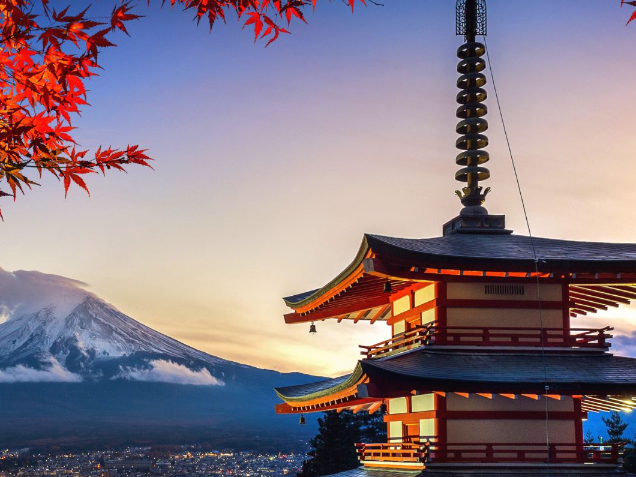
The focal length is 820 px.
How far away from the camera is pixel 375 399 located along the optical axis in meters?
16.1

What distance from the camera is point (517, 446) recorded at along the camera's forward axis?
13.3m

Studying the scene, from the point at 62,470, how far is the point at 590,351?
188 feet

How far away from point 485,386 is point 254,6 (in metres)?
8.72

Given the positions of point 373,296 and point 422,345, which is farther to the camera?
point 373,296

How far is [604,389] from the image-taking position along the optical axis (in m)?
12.9

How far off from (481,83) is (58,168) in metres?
12.9

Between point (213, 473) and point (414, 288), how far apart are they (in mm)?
65281

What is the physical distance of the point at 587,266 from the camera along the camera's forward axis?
1348cm

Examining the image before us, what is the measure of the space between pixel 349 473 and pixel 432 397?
3.56m

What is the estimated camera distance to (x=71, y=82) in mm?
4697

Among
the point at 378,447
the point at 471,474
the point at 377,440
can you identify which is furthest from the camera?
the point at 377,440

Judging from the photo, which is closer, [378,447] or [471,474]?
[471,474]

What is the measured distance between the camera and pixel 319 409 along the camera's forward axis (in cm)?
1718

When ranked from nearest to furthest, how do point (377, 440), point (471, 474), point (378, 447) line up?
point (471, 474)
point (378, 447)
point (377, 440)

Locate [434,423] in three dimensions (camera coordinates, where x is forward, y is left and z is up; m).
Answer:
(13.55, -1.88, -3.02)

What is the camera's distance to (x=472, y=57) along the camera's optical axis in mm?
16421

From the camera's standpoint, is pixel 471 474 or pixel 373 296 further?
pixel 373 296

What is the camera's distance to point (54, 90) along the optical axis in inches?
184

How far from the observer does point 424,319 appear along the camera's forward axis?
14562 mm

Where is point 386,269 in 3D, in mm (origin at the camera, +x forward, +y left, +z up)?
(12876, -1039, -486)

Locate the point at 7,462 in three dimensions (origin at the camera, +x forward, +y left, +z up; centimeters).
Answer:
(6565, 2577, -1863)

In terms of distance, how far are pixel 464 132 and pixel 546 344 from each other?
4.51 m
